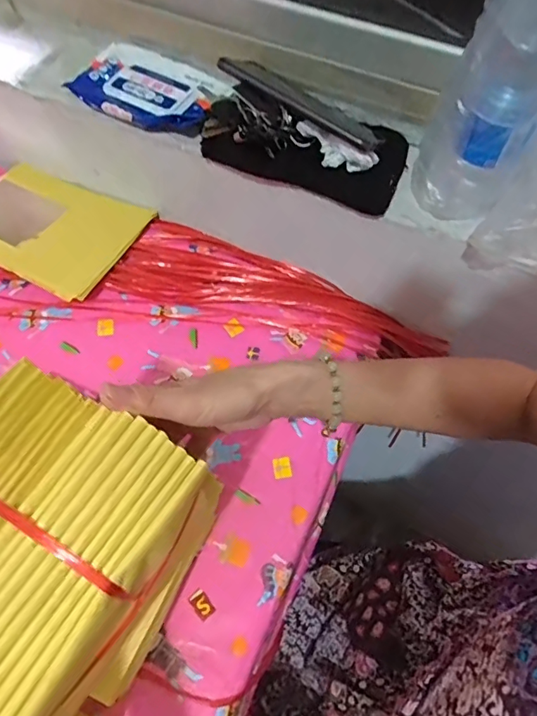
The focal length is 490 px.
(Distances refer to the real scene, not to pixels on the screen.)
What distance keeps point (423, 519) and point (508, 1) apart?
1.004 metres

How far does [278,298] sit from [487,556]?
0.864m

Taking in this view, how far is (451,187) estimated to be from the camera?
17.57 inches

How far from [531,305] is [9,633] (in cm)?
50.3

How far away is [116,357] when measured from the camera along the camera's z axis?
55.2 centimetres

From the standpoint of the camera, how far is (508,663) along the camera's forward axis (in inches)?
9.76

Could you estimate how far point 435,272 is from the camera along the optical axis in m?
0.511

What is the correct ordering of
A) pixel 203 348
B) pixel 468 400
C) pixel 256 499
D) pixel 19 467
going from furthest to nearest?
1. pixel 203 348
2. pixel 256 499
3. pixel 468 400
4. pixel 19 467

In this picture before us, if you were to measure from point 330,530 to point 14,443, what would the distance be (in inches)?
41.96

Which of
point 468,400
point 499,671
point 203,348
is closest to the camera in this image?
point 499,671

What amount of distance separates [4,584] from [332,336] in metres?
0.398

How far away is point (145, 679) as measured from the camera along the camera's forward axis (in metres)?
0.408

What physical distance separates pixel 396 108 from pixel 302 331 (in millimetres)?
248

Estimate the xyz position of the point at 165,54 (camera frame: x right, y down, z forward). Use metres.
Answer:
(-0.118, -0.349, 0.564)

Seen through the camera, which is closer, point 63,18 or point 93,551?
point 93,551

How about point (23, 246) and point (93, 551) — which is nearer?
point (93, 551)

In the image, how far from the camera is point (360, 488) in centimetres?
115.8

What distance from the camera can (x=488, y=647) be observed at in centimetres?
27.3

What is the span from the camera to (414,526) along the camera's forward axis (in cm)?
114.3

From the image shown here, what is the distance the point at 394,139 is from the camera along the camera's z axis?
20.29 inches

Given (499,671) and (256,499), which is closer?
(499,671)

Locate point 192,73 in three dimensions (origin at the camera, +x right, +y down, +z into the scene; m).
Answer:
(-0.086, -0.323, 0.559)

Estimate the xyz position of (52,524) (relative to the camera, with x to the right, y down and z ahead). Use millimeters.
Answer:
(-118, 90, 267)
